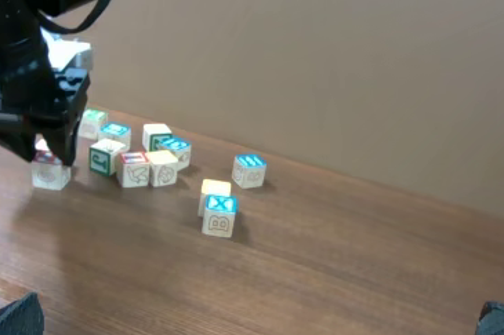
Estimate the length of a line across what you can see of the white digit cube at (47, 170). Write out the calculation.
Physical size ≈ 3.8 cm
Edge pixels: (32, 170), (69, 170)
Size in pixels = 69 - 32 = 37 px
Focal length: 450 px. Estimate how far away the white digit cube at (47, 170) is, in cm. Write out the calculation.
Distance = focal length * physical size / size in pixels = 450 * 3.8 / 37 = 46.2 cm
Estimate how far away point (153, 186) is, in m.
0.51
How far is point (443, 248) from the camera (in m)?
0.50
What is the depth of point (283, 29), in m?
0.59
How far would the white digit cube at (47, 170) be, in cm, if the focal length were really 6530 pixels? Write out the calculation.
Distance = focal length * physical size / size in pixels = 6530 * 3.8 / 37 = 670.6 cm
